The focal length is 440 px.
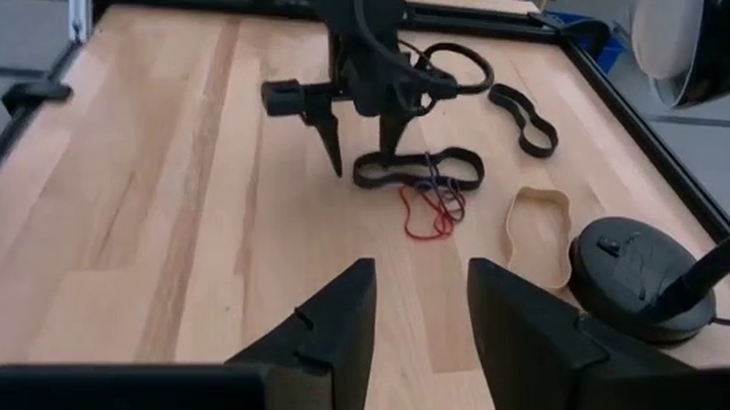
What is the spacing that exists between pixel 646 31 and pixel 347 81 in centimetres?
22.8

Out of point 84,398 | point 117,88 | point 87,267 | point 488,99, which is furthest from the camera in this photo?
point 488,99

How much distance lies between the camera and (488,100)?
591 millimetres

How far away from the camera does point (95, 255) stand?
0.36 meters

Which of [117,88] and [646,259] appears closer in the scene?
[646,259]

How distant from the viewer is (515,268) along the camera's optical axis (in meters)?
0.40

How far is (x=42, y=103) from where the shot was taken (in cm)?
46.8

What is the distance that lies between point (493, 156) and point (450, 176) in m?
0.09

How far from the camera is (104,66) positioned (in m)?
0.53

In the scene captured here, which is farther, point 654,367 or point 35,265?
point 35,265

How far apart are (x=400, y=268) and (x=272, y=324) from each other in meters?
0.12

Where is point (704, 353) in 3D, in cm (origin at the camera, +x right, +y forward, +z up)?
(29.2, 36.5, -12.8)

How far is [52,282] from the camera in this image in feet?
1.10

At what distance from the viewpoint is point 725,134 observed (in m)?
2.26

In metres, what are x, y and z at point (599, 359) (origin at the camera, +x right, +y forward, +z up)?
(0.032, 0.058, -0.021)

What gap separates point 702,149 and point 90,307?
8.682ft

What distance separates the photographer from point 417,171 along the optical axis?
1.551 ft
